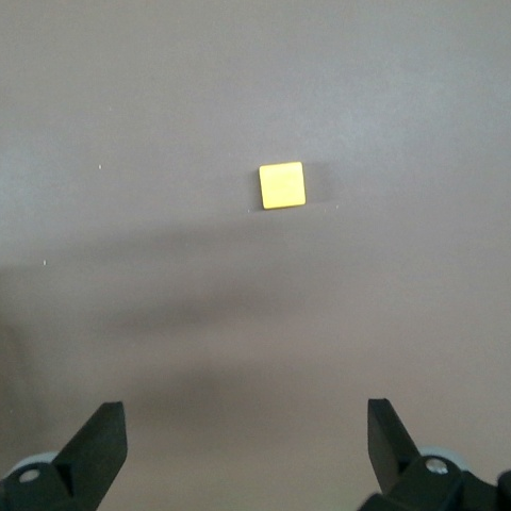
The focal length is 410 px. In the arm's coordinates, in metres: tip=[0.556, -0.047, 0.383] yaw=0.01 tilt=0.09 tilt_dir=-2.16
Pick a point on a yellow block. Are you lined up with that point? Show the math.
Yellow block: at (282, 180)
Where the gripper would land: (277, 247)
Error right in the picture ≈ 0.009 m
Error up in the picture ≈ 0.087 m
Picture right, in the arm's axes = (cos(yaw), sin(yaw)) = (cos(0.01), sin(0.01)) = (1.000, 0.010)
Picture up, in the arm's axes = (-sin(yaw), cos(yaw)) = (-0.010, 1.000)
Move = error right · picture right + error up · picture up = 0.009 · (1.000, 0.010) + 0.087 · (-0.010, 1.000) = (0.008, 0.087) m
New position = tip + move = (0.556, -0.047) + (0.008, 0.087) = (0.564, 0.040) m
Distance to move = √(0.008² + 0.087²) = 0.087 m
Lined up (within 0.02 m)? 0.087 ≥ 0.02, so no
